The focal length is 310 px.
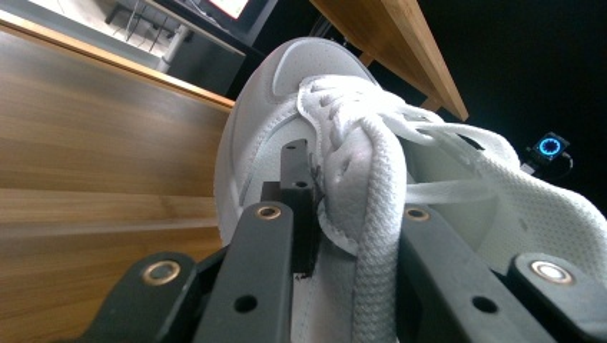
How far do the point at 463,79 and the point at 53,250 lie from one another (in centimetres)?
124.0

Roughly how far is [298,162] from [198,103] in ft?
1.10

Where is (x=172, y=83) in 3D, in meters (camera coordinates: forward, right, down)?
(0.359, -0.152, -0.102)

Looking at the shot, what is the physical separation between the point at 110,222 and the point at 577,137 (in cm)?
129.9

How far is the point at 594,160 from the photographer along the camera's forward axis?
98.3 centimetres

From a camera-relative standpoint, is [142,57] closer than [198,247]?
No

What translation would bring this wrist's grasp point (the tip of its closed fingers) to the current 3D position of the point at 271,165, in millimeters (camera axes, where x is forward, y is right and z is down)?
(22, -24, -10)

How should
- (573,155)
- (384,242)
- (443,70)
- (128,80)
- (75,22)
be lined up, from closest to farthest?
1. (384,242)
2. (443,70)
3. (128,80)
4. (573,155)
5. (75,22)

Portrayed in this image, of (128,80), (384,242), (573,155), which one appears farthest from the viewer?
(573,155)

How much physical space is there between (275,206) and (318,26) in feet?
5.09

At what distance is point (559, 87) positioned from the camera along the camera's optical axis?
1.02 metres

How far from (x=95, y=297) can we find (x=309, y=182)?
326 mm

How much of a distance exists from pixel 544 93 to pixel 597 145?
0.22 meters

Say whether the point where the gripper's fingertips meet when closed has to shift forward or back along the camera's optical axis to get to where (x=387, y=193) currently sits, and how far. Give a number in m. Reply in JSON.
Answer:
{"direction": "back", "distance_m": 0.037}

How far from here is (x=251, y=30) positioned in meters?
1.52

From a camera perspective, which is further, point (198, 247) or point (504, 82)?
point (504, 82)

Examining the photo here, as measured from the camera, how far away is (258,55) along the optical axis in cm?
147.3

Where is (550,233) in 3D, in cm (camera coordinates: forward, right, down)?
(8.0, 6.4, 1.6)

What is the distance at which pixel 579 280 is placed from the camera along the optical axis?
0.06 metres

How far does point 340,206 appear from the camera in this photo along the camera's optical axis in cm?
8.3

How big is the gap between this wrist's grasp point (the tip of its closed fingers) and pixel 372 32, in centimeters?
25.9

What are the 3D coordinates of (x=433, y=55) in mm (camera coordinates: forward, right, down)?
(231, 97, -87)

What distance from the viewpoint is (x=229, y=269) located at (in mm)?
58

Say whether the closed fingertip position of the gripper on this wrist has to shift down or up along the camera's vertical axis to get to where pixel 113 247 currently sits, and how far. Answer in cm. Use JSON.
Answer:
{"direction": "down", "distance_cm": 8.2}

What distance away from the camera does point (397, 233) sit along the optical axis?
2.91 inches

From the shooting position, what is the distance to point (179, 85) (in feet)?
1.21

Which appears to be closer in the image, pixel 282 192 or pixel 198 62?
pixel 282 192
